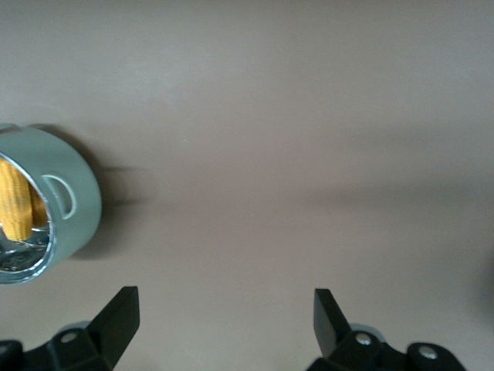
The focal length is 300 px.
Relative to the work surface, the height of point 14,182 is 8.0 cm.
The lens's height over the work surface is 49.2 cm.
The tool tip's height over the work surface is 35.7 cm.
